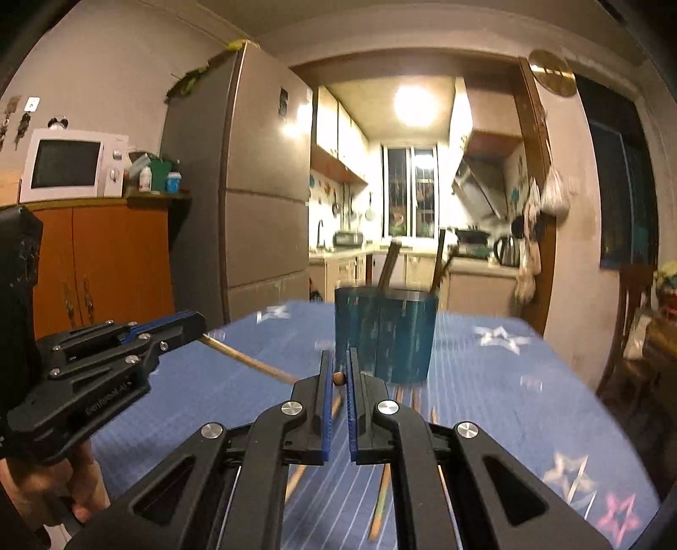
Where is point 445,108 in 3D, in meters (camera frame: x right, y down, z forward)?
(1.101, -1.824, 2.025)

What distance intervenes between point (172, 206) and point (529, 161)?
74.66 inches

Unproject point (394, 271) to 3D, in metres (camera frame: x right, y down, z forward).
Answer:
(0.663, -0.189, 2.969)

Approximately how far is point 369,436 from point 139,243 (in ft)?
3.183

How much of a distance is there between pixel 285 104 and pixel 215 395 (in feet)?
3.865

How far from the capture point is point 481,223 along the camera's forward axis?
2.353 meters

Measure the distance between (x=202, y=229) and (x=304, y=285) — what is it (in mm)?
594

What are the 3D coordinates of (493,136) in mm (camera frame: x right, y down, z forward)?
(1011, -986, 1259)

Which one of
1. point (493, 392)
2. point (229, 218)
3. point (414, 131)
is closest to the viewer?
point (493, 392)

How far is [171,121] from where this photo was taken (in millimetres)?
920

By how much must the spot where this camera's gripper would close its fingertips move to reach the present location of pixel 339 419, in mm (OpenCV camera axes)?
(2, 120, 154)

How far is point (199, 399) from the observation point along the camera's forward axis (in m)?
0.301

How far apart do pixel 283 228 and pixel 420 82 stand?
6.052ft

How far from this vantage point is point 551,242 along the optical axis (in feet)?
3.254

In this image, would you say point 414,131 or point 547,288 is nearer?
point 547,288

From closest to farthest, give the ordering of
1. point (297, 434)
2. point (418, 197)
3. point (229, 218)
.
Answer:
point (297, 434) → point (229, 218) → point (418, 197)

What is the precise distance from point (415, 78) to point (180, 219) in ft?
6.740

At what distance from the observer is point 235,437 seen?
0.228 feet

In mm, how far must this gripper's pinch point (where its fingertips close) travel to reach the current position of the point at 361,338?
233

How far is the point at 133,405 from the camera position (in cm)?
25.0

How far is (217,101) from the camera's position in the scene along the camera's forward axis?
76.0cm

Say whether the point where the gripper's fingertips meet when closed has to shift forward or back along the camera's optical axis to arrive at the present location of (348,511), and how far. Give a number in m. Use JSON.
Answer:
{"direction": "forward", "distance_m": 0.025}

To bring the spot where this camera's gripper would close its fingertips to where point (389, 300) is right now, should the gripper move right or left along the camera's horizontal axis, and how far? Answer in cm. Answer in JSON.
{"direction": "right", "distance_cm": 6.5}

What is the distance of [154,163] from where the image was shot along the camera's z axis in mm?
696

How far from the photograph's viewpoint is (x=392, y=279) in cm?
299.8

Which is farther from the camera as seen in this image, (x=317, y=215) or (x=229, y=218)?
(x=317, y=215)

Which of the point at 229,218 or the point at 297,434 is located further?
the point at 229,218
